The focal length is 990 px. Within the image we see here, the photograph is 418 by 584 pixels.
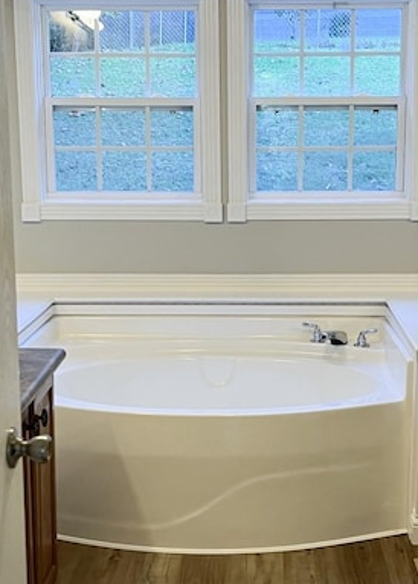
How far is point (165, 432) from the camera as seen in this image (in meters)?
3.60

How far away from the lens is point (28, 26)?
15.7 feet

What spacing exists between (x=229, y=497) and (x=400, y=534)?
0.70 meters

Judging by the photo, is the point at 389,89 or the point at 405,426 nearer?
the point at 405,426

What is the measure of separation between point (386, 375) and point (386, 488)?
1.97 feet

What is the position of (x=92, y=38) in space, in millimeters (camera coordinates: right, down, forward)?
(-568, -1238, 4871)

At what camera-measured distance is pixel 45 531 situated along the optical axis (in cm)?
308

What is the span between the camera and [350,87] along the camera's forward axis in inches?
189

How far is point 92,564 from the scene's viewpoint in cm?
354

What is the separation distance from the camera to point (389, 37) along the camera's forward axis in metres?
4.75

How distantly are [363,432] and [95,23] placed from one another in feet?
8.08

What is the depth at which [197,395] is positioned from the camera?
4.50 meters

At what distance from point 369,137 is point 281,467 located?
1924 mm

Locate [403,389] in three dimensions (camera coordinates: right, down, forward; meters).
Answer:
(0.77, 0.39, 3.87)

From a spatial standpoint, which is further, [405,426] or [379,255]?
[379,255]

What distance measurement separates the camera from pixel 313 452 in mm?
3634

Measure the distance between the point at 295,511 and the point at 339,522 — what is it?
19cm

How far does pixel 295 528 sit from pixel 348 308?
1.34 meters

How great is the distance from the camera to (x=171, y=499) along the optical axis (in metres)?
3.64

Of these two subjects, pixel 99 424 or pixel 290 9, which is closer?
pixel 99 424

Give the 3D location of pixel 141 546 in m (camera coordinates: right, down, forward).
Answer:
(-0.25, 0.95, 3.66)
